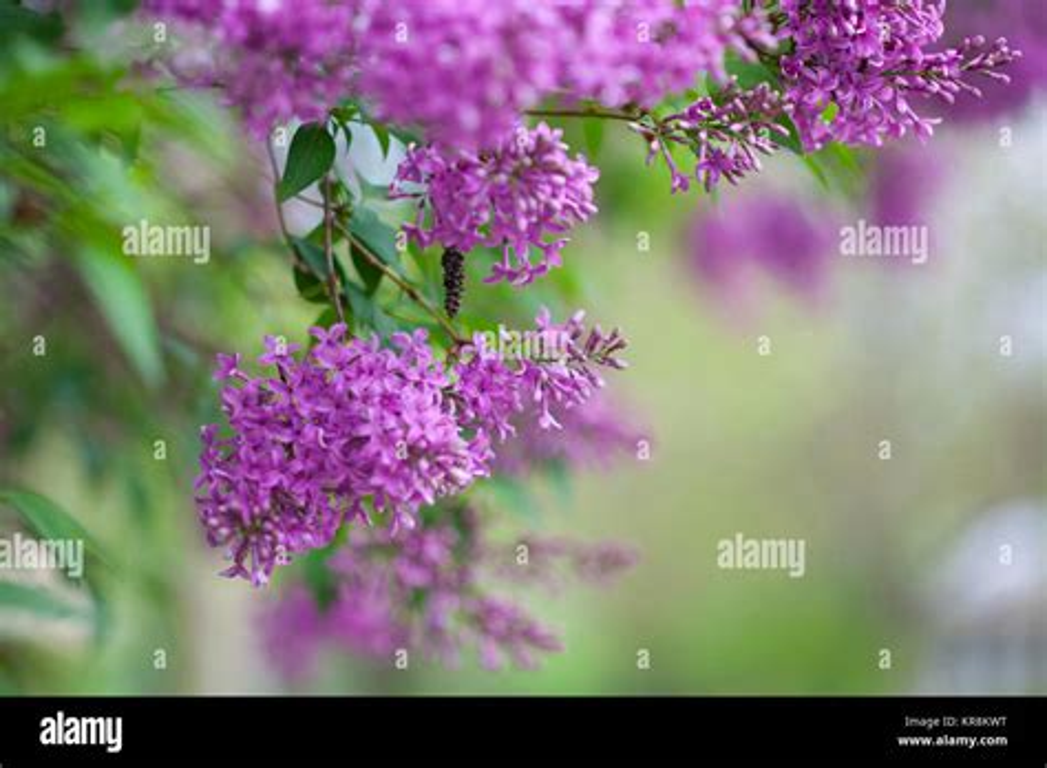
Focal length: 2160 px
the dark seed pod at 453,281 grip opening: 0.006m
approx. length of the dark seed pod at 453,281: 0.021m
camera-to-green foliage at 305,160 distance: 0.661m
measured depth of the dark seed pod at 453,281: 0.694m
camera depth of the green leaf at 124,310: 0.718m
